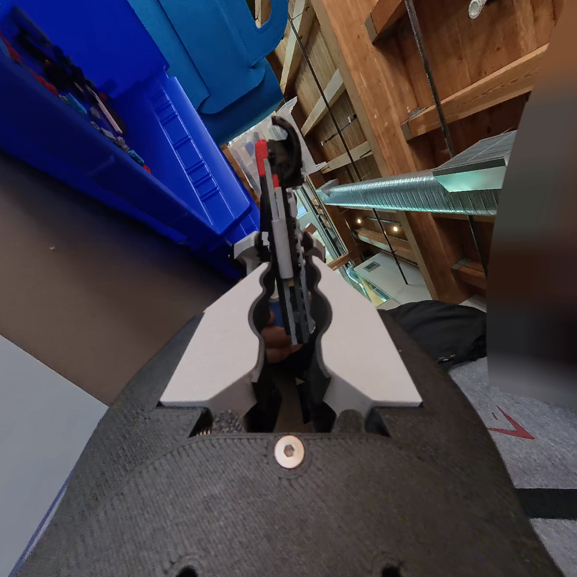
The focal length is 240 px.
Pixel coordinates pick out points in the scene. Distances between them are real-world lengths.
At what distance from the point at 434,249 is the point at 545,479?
179.26 inches

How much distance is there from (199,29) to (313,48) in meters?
6.153

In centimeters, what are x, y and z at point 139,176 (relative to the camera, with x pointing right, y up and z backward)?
(-10.8, 8.1, -17.6)

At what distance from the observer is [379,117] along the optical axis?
10.938ft

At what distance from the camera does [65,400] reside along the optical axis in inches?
4.01

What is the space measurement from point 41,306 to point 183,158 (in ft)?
0.885

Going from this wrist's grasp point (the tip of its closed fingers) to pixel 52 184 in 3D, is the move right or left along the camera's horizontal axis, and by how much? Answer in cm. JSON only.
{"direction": "left", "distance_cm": 16.2}

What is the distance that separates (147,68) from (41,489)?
47.9 cm

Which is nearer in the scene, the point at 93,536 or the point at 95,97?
the point at 93,536

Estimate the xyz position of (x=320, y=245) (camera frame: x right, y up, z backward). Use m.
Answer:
(0.024, 0.032, -0.179)

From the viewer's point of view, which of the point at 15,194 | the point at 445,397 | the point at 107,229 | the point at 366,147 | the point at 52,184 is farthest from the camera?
the point at 366,147

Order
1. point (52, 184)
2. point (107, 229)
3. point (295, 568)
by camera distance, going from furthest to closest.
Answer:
point (107, 229) → point (52, 184) → point (295, 568)

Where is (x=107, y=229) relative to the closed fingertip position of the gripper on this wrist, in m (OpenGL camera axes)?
(-0.145, 0.031, -0.041)

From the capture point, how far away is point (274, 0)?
1.267 ft

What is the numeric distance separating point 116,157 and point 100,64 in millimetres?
293

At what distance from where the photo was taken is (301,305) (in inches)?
5.74

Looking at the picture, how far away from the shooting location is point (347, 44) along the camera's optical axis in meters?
3.020

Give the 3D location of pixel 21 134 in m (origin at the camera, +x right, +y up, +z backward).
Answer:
(-0.141, 0.082, -0.128)

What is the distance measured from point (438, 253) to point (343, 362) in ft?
15.622

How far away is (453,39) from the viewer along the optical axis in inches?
96.83

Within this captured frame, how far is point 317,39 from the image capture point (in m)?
4.485

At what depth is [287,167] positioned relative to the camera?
12.6 centimetres

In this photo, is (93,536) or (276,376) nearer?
(93,536)

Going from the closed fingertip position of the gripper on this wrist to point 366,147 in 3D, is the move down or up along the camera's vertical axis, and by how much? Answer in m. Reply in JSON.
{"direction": "up", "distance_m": 2.581}

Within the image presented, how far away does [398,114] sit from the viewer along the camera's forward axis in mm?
3342

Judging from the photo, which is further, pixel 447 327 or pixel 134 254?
pixel 447 327

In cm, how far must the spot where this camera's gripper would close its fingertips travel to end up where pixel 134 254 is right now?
14.3
